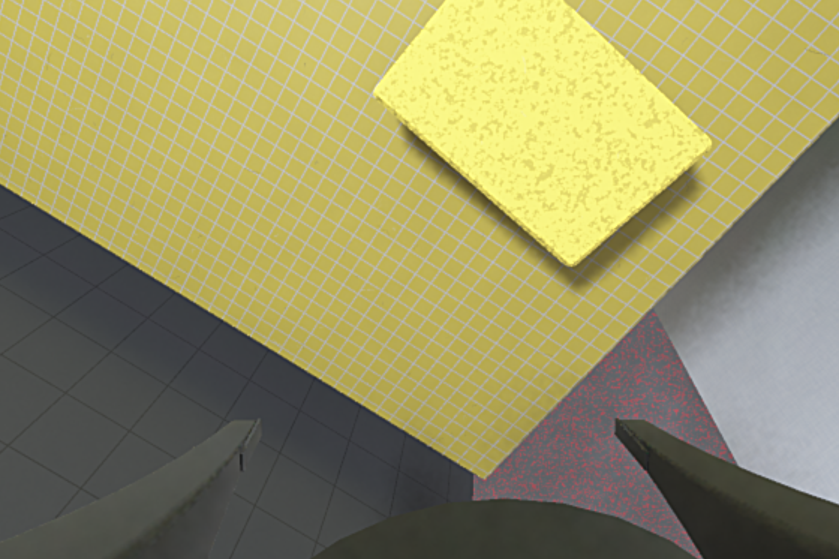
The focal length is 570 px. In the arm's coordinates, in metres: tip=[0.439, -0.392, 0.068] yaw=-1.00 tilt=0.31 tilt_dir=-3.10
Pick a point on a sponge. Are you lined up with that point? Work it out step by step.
Sponge: pixel (538, 108)
Going straight down, the gripper lands at: (460, 236)
Gap right in the picture ≈ 0.025 m
Gap up in the picture ≈ 0.061 m
Picture right, in the arm's axes = (cos(yaw), sin(yaw)) = (cos(-1.00), sin(-1.00)) = (0.540, -0.841)
Picture up, in the arm's axes = (-sin(yaw), cos(yaw)) = (0.841, 0.540)
Move = gap right × picture right + gap up × picture up = 0.025 × (0.540, -0.841) + 0.061 × (0.841, 0.540) = (0.065, 0.012) m
Target = tip + move = (0.439, -0.392) + (0.065, 0.012) = (0.504, -0.380) m
Distance to move = √(0.065² + 0.012²) = 0.066 m
Lined up (within 0.02 m)? 0.066 ≥ 0.02, so no
